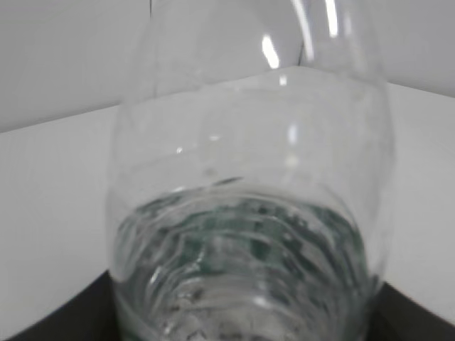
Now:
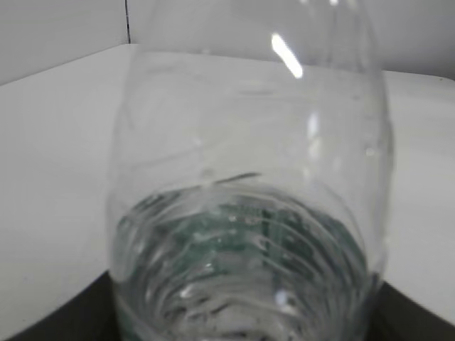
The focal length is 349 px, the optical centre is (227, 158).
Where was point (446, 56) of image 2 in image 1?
out of view
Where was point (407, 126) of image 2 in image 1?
out of view
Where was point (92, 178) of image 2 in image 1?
[279, 182]
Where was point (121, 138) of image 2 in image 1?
[300, 151]
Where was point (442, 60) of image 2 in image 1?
out of view
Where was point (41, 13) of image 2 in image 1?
[241, 29]
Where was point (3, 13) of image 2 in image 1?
[214, 26]
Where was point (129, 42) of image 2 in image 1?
[299, 63]
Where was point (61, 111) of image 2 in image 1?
[246, 116]
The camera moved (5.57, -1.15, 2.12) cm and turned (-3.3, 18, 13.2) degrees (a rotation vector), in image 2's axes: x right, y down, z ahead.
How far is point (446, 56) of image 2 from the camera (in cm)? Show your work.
Same point in image 1: out of view, so can't triangulate
Depth by eye ~ 50.8 cm
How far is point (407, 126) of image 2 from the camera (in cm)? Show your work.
Same point in image 1: out of view, so can't triangulate
Depth by eye ~ 37.6 cm
